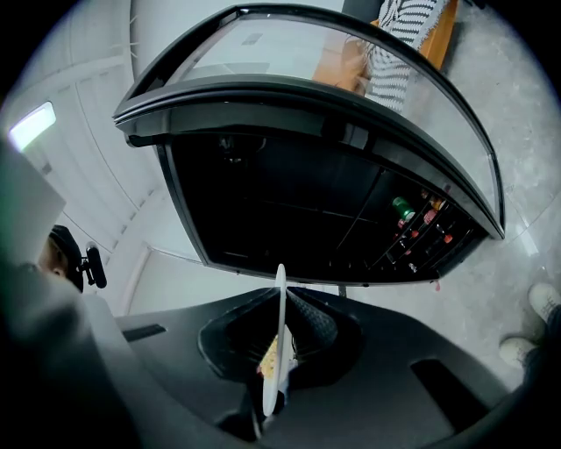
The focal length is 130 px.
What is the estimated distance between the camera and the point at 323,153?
403 millimetres

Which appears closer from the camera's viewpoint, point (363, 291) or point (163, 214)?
point (363, 291)

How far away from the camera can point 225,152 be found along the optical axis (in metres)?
0.180

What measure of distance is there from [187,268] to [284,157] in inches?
68.04

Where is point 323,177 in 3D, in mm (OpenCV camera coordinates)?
(149, -168, 462)

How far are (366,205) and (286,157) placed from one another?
40.1 cm

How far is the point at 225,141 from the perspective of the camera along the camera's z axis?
0.163m

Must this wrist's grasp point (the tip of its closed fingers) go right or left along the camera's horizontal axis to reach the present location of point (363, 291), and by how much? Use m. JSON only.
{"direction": "right", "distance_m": 0.758}

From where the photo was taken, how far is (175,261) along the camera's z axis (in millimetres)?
1398

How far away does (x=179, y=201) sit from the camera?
0.194 metres

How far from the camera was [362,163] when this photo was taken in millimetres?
407

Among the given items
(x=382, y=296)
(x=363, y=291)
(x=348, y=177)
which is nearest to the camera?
(x=348, y=177)

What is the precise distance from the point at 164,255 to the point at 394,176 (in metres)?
2.350

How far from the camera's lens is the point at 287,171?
46.1 centimetres

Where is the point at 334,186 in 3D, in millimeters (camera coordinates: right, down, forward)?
(195, -142, 480)

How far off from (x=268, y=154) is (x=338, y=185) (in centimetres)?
28.3

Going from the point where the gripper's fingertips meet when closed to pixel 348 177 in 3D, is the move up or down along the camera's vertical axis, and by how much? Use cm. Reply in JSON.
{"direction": "up", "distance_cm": 22.3}

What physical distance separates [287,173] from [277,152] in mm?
83

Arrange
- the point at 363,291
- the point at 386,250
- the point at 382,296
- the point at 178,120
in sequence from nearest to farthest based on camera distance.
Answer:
the point at 178,120, the point at 386,250, the point at 382,296, the point at 363,291

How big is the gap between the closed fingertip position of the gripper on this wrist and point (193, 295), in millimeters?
1709

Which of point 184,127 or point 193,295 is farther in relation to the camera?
point 193,295

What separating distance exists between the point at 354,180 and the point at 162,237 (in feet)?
6.633

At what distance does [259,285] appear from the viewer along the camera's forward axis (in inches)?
57.39

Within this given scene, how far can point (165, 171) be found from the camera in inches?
6.13

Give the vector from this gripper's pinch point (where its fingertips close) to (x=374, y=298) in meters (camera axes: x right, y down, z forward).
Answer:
(0.767, 0.575, 0.781)

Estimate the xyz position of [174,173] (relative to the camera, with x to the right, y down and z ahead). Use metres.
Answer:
(-0.163, -0.075, 0.159)

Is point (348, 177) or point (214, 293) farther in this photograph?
point (214, 293)
